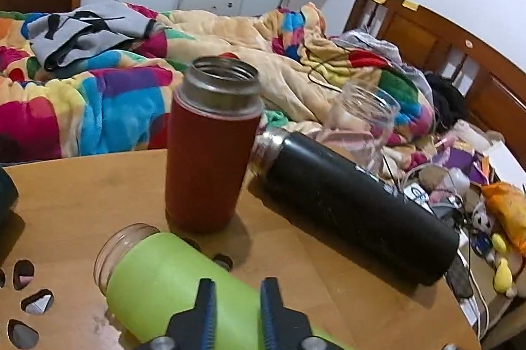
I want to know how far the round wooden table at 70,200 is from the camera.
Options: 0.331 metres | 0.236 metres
0.236 metres
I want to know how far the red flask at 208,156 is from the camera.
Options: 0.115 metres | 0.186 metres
0.186 metres
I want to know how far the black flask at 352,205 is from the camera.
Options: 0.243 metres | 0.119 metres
0.243 metres
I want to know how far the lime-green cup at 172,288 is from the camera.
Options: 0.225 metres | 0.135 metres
0.135 metres
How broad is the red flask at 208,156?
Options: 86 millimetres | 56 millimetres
56 millimetres
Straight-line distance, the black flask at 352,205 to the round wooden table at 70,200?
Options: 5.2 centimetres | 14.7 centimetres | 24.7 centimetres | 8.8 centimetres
24.7 centimetres
